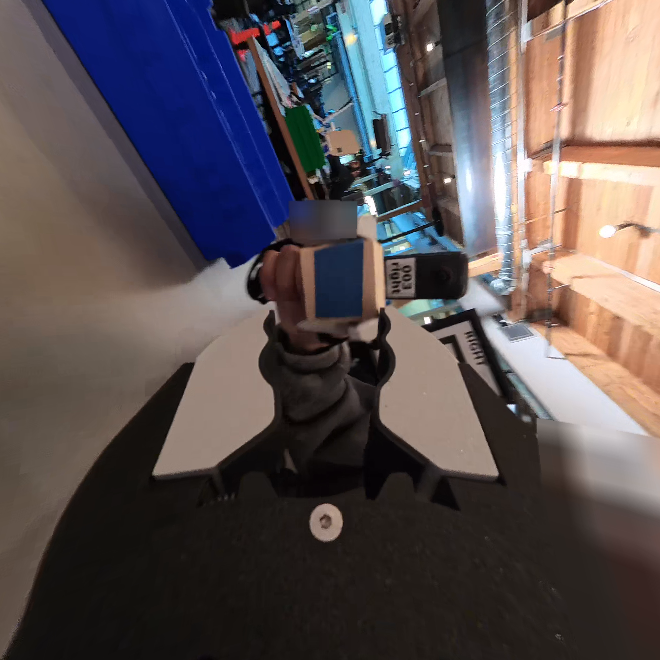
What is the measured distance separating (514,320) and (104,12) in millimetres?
5434

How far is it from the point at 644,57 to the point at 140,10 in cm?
386.9

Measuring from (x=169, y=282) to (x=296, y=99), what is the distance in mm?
2359

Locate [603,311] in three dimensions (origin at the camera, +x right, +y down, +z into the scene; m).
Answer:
(3.363, -0.231, 3.409)

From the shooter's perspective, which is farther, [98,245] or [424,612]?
[98,245]

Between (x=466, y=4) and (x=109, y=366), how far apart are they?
461.4 centimetres

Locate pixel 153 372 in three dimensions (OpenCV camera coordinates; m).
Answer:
(-0.147, 0.035, 0.229)

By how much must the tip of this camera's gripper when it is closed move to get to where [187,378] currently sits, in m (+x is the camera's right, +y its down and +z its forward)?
(-0.042, 0.025, -0.058)

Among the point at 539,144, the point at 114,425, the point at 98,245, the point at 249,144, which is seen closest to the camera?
the point at 114,425

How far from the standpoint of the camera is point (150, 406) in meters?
0.076

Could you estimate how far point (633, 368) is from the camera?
3.243 meters

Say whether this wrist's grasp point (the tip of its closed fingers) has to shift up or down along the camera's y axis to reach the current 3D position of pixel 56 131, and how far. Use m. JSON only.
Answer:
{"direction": "up", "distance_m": 0.142}

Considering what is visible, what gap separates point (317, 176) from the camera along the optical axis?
5.234 ft

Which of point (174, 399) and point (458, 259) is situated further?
point (458, 259)

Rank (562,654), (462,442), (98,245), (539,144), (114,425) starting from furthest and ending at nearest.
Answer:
1. (539,144)
2. (98,245)
3. (114,425)
4. (462,442)
5. (562,654)

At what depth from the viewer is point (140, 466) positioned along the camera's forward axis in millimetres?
62

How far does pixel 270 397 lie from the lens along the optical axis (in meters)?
0.078

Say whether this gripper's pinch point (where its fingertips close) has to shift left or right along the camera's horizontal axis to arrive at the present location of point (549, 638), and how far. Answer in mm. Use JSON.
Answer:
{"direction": "right", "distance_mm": 31}

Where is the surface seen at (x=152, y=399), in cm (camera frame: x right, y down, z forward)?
(-5.0, 2.0, 7.9)

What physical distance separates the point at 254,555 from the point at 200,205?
1.143 feet

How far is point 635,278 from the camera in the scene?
9.445 feet

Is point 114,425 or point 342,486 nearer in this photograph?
point 114,425

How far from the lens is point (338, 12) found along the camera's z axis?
4.722 m

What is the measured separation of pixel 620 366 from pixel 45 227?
5.000m

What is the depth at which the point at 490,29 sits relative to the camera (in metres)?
2.632

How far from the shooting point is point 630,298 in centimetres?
274.1

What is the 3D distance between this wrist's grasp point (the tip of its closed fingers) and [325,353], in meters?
0.270
